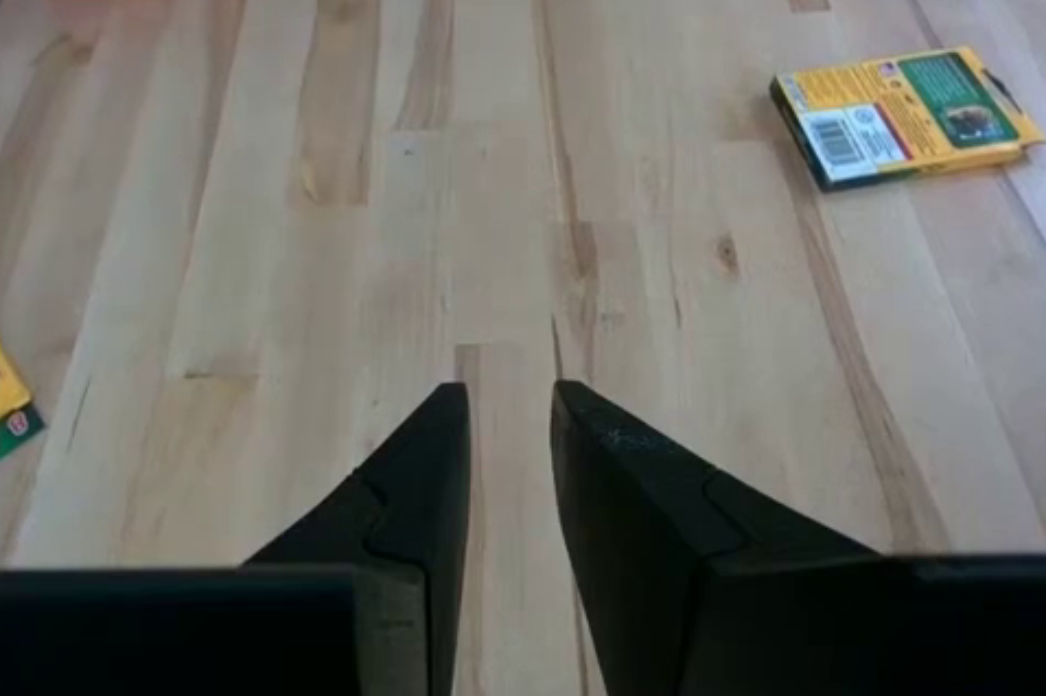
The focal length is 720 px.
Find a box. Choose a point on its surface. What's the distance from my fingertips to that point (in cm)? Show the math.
Where the fingertips would meet: at (523, 420), depth ≈ 10.9 cm
Box: at (902, 117), depth ≈ 35.9 cm
Ahead = object depth - fingertip depth = 35.9 - 10.9 = 25.0 cm
Right of the fingertips ≈ 21.7 cm
Down from the fingertips ≈ -11.1 cm
Total distance = sqrt(ahead^2 + right^2 + down^2) = sqrt(25.0^2 + 21.7^2 + (-11.1)^2) = 34.9 cm
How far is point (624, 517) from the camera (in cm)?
7.9
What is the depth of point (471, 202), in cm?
36.1
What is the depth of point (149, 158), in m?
0.390
